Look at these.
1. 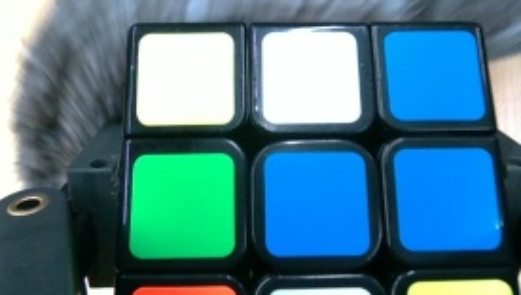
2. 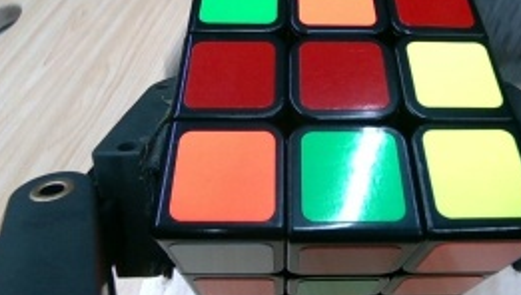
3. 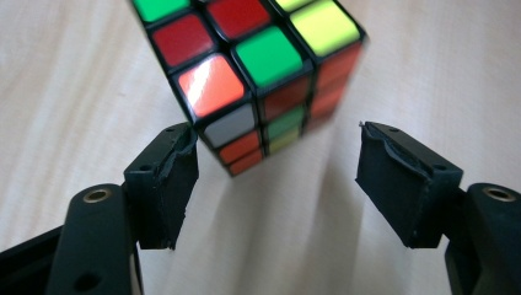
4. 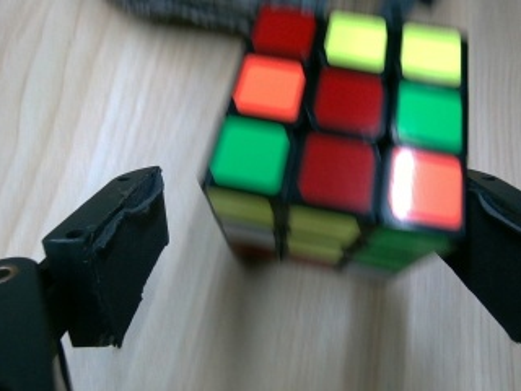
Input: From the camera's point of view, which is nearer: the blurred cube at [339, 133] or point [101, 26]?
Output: the blurred cube at [339, 133]
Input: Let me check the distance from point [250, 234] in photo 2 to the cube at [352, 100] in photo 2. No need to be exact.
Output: approximately 3 cm
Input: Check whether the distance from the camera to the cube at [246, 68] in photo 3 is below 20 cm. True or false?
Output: true
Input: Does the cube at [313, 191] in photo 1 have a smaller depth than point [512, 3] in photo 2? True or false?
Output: true
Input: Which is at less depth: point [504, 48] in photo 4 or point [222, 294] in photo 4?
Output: point [222, 294] in photo 4
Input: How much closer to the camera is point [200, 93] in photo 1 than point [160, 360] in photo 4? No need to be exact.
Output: 4 cm
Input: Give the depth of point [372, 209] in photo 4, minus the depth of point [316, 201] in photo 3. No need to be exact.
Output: -5 cm
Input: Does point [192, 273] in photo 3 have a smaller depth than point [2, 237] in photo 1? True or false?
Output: false
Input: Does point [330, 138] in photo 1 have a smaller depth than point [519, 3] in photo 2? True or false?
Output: true
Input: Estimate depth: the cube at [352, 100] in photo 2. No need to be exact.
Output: approximately 7 cm
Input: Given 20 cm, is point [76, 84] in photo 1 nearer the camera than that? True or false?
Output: true
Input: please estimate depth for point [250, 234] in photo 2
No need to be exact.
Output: approximately 6 cm
